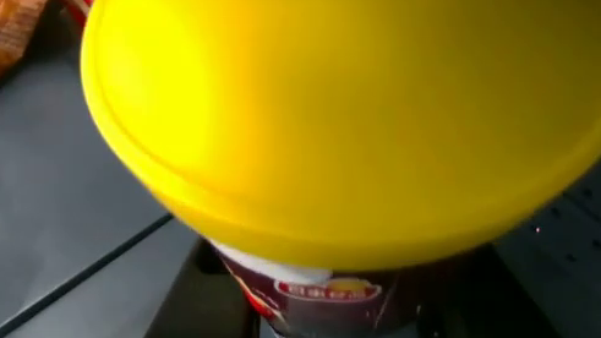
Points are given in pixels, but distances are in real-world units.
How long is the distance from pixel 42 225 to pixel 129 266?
0.213 ft

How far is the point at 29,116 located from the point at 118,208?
0.111 metres

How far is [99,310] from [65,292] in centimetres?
2.6

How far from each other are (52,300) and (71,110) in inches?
5.56

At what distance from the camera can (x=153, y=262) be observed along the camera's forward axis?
23.7 centimetres

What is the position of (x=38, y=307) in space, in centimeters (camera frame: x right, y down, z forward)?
(-14.7, 7.8, 22.3)

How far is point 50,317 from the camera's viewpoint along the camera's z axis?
8.67 inches

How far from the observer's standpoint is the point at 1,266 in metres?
0.235

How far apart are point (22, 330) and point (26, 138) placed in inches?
5.33

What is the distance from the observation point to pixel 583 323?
223 millimetres

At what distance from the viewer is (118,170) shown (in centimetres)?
27.2

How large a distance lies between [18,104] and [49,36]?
0.073m

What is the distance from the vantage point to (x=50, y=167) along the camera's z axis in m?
0.272

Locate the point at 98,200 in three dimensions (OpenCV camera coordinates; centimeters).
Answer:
(-13.0, 2.0, 25.9)

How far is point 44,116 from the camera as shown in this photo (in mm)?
294

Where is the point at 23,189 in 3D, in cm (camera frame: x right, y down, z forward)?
(-18.2, 1.3, 26.2)

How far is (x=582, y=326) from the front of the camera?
0.223 m

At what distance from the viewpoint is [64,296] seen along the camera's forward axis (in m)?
0.226
